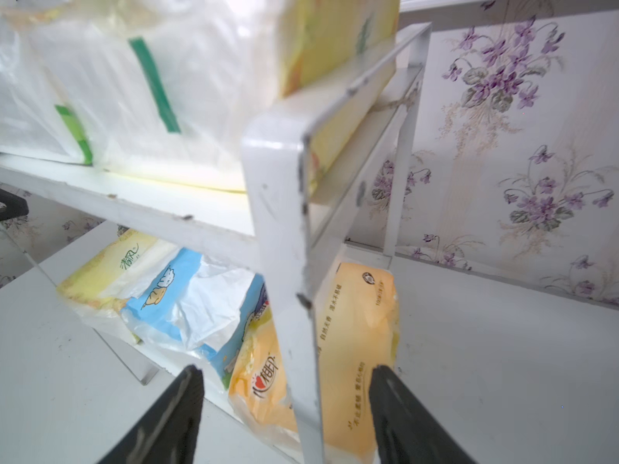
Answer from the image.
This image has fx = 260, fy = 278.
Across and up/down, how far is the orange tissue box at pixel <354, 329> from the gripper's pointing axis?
Move the gripper 50 millimeters right and 52 millimeters down.

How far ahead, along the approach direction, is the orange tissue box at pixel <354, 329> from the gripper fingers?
About 73 millimeters, forward only.

